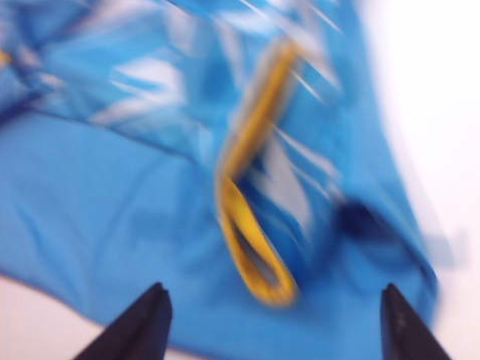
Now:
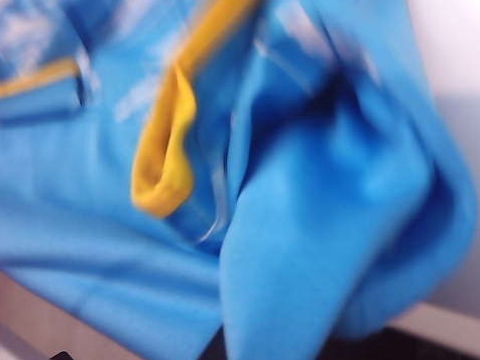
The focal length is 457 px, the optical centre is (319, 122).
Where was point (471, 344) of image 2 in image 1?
out of view
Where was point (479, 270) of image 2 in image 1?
out of view
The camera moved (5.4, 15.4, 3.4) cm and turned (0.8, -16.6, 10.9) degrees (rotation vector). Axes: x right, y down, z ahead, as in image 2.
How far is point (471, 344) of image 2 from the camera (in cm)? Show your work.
In image 1: out of view, so can't triangulate
Estimated depth ≈ 17.8 cm
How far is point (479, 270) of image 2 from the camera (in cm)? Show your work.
In image 1: out of view, so can't triangulate
Estimated depth ≈ 18.0 cm
